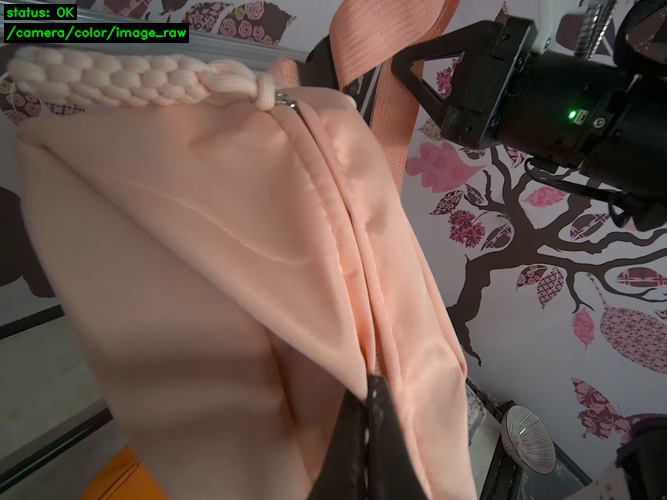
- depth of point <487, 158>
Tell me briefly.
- Around 55.3 centimetres.
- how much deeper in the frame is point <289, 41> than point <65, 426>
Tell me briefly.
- Roughly 8.1 centimetres farther from the camera.
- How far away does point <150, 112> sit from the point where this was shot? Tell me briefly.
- Close to 10.3 centimetres.
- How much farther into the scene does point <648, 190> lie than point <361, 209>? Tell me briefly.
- About 3.7 centimetres further away.
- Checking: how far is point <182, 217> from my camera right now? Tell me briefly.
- The depth is 9.5 centimetres.
